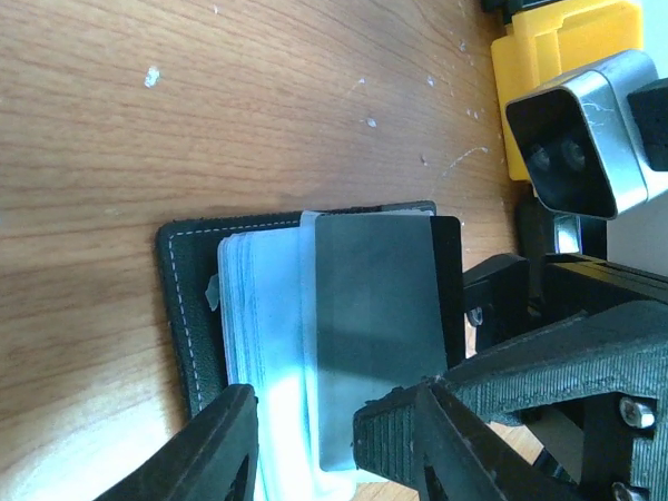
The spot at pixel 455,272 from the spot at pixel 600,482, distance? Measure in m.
Around 0.077 meters.
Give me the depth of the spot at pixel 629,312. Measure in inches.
Around 4.0 inches.
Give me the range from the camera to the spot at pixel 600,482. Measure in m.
Around 0.106 meters.
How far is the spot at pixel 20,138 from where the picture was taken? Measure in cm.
Around 9.2 centimeters.
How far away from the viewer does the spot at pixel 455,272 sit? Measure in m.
Around 0.161 meters.
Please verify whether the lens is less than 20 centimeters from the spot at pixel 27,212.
Yes.
